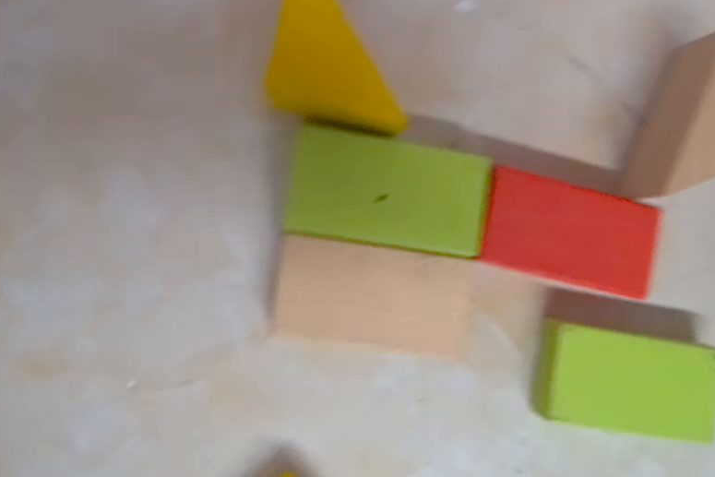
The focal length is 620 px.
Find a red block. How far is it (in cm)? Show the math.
Location: (561, 232)
Opposite edges: (488, 213), (653, 255)
Apparent size = √((653 − 488)² + (255 − 213)²) = 170 px
Actual size ≈ 5.7 cm
Depth = focal length × actual size / apparent size = 620 × 5.7 / 170 = 20.8 cm
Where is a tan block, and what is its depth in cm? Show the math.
Location: (388, 298)
Opposite edges: (276, 283), (471, 310)
Apparent size = √((471 − 276)² + (310 − 283)²) = 197 px
Actual size ≈ 5.9 cm
Depth = focal length × actual size / apparent size = 620 × 5.9 / 197 = 18.6 cm
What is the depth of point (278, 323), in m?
0.180
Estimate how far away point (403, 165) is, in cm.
18.8
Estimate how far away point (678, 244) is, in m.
0.222
